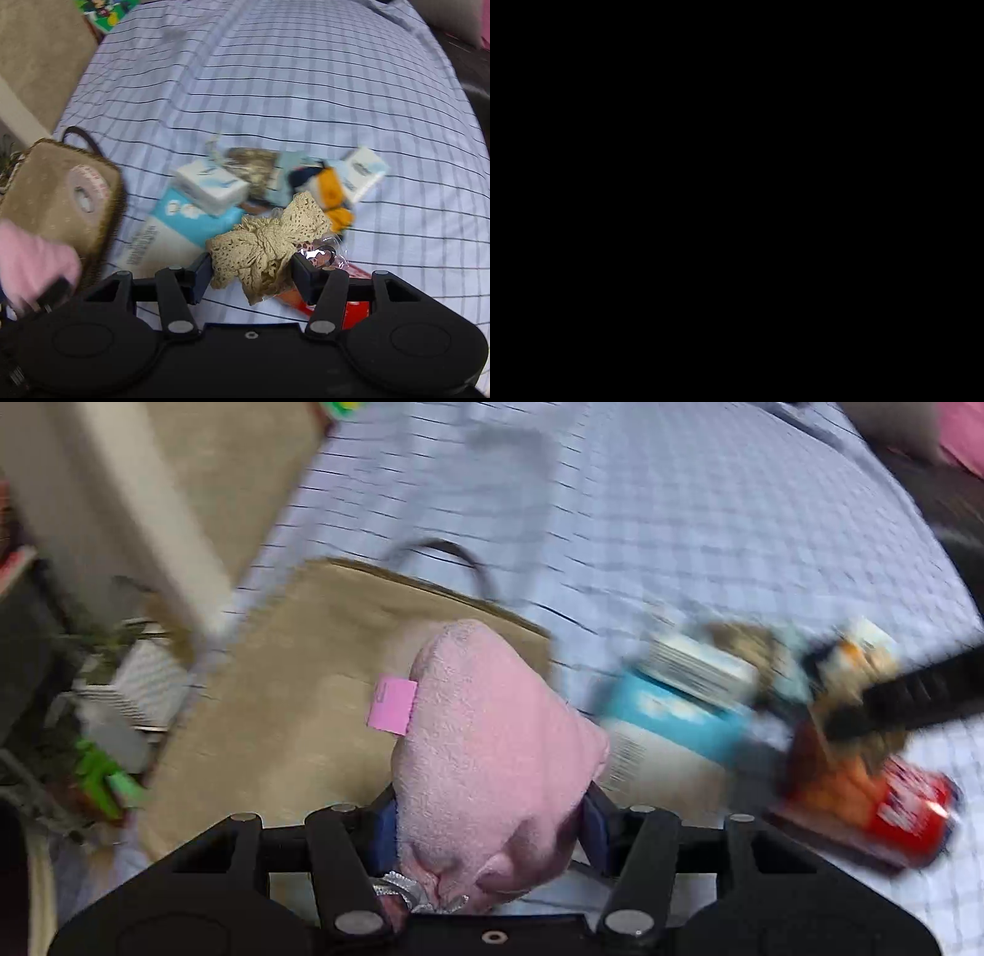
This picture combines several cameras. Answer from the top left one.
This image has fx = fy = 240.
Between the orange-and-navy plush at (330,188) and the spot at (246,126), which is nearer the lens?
The orange-and-navy plush at (330,188) is closest.

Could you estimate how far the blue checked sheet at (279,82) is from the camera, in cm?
Its depth is about 37.0 cm.

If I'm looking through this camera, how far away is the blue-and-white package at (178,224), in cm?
Roughly 26.5 cm.

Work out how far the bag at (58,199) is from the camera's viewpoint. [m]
Around 0.315 m.

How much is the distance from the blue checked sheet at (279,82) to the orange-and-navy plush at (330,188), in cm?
~22.9 cm

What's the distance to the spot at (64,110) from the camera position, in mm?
Estimated at 506 mm.

